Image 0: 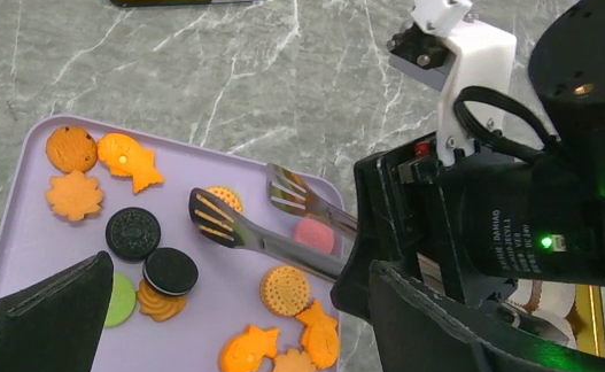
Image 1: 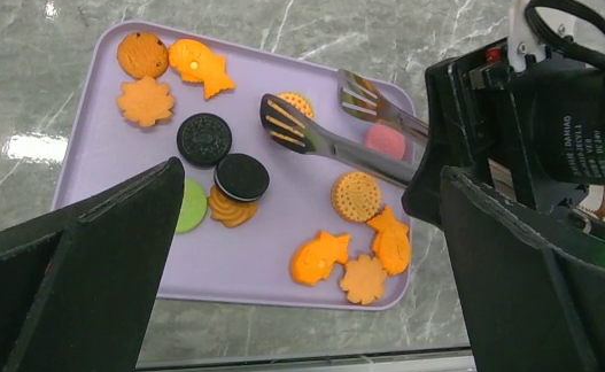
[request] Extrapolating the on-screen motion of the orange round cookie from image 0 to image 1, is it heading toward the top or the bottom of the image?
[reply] the top
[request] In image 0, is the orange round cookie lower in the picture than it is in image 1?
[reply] yes
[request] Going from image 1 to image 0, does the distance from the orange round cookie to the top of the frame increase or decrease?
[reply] increase
